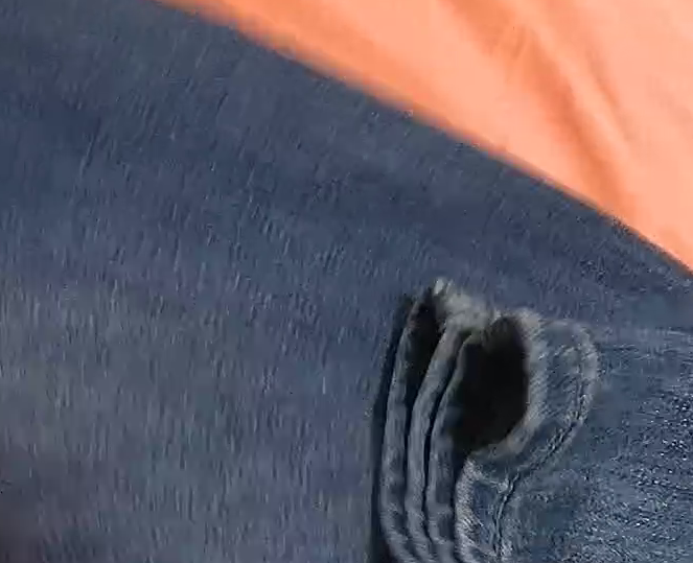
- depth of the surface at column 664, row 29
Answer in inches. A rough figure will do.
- 11in
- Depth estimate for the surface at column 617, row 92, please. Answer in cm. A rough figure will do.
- 24cm
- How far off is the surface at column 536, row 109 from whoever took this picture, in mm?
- 218mm
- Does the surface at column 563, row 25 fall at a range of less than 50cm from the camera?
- yes
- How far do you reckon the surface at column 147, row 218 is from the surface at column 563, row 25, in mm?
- 172mm
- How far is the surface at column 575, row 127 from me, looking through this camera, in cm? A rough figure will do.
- 22cm
